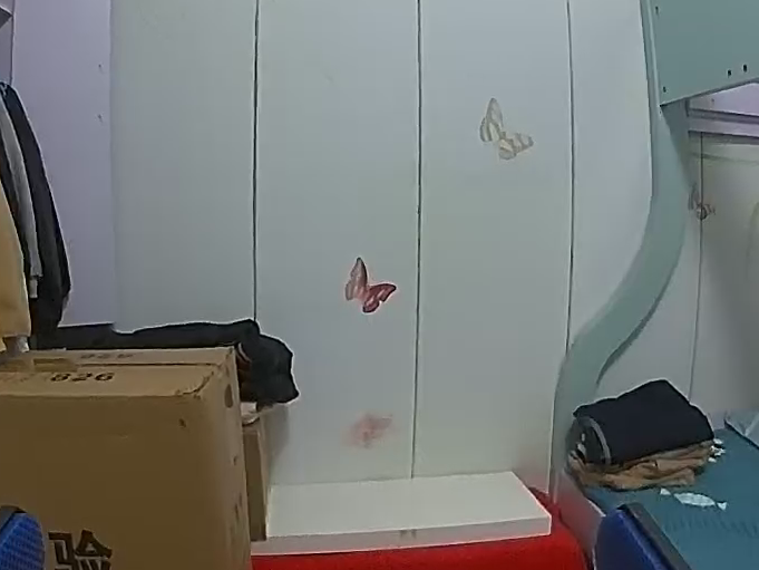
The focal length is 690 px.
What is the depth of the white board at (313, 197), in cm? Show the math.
Physical span ≈ 40.3 cm
Edges: (256, 196), (418, 199)
Span in pixels = √((418 − 256)² + (199 − 196)²) = 162 px
Depth = focal length × physical span ÷ span in pixels = 690 × 40.3 ÷ 162 = 171.6 cm
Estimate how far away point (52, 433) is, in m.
0.972
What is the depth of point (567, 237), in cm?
171.2
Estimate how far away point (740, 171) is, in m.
1.684
